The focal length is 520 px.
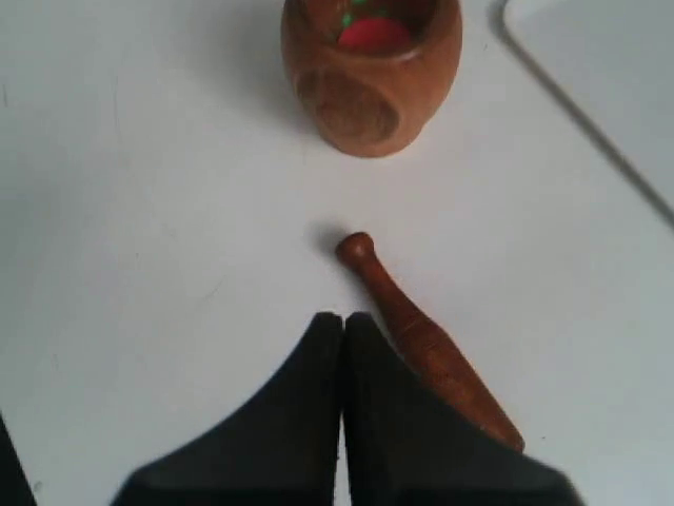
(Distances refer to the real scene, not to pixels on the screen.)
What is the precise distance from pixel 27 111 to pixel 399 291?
293 mm

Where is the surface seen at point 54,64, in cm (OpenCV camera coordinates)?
(-20.9, -12.4, 38.9)

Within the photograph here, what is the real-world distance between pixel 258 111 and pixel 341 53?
12.9cm

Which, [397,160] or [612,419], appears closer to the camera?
[612,419]

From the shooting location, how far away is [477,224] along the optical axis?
34.5 centimetres

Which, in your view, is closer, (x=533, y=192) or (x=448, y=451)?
(x=448, y=451)

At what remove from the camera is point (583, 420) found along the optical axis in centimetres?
30.1

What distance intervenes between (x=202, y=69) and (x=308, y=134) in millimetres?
96

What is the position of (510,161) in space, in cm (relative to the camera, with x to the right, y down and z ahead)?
(12.2, -4.9, 36.4)

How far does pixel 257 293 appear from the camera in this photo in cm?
32.6

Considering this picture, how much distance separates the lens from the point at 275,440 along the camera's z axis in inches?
2.56

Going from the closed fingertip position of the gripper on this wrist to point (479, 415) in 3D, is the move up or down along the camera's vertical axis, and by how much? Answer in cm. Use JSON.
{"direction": "down", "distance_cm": 6.2}

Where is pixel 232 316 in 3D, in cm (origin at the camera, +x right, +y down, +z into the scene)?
(-6.4, 5.2, 32.1)

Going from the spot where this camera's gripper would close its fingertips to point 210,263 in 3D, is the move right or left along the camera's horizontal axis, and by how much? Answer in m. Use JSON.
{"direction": "left", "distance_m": 0.082}

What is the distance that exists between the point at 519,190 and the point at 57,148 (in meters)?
0.320

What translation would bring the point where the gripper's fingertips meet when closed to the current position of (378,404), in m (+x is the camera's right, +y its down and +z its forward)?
(0.005, -0.008, -0.043)

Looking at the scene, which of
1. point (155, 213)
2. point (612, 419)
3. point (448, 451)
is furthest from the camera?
point (155, 213)

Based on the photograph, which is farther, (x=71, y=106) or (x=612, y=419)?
(x=71, y=106)

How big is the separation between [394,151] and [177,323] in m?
0.176

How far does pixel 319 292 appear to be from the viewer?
0.326 meters

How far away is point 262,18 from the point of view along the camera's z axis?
1.321 feet

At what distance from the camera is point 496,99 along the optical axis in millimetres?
384

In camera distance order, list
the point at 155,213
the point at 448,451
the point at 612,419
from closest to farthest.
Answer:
the point at 448,451 < the point at 612,419 < the point at 155,213

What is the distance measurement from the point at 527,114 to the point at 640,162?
0.083 metres

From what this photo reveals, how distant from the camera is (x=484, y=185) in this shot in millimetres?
357

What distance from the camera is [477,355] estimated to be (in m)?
0.315

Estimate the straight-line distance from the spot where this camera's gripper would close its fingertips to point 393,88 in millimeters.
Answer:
185
